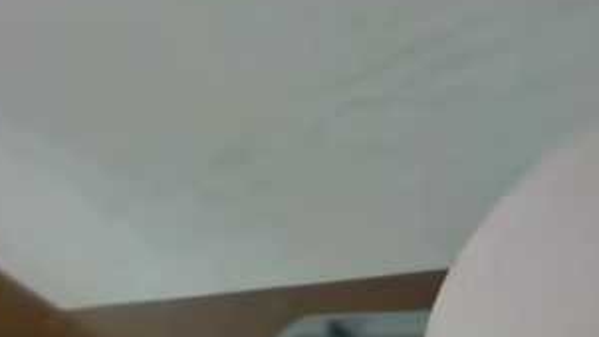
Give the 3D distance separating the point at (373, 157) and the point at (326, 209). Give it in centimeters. 8.6
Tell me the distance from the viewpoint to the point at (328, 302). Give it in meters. 0.526
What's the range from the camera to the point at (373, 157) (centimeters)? 37.7
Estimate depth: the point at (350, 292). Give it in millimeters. 513
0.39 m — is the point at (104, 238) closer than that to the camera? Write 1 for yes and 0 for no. 0
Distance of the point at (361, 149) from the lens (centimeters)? 37.6
